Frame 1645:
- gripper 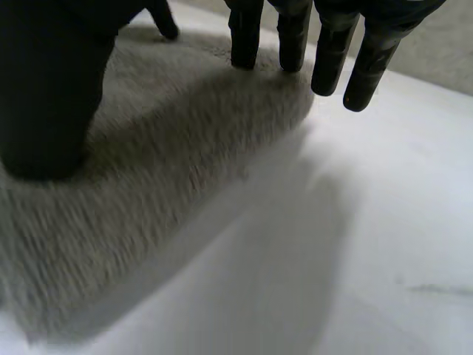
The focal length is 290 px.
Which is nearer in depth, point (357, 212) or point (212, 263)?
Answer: Closer: point (212, 263)
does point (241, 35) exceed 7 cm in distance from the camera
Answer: yes
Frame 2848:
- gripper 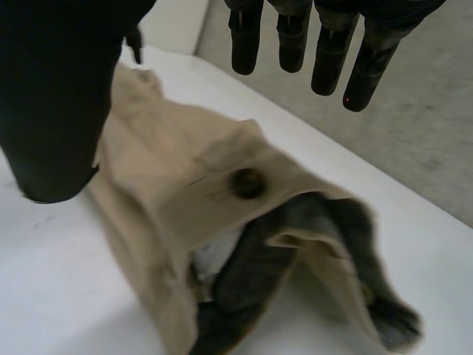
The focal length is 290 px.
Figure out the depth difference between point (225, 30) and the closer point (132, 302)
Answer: Point (225, 30) is farther by 69.5 cm.
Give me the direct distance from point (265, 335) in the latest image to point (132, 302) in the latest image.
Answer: That's roughly 10.5 cm.
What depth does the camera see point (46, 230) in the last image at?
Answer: It's 23.8 cm away.
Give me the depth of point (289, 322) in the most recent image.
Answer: Depth: 24.4 cm.
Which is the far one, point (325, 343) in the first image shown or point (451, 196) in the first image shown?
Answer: Point (451, 196) in the first image shown is the farther one.
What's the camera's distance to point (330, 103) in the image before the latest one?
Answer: 31.9 cm from the camera.
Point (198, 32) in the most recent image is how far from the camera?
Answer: I'd say 94.9 cm.
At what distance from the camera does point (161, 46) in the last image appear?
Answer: That's 87.4 cm.
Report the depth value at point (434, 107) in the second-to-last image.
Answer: It's roughly 38.9 cm from the lens.
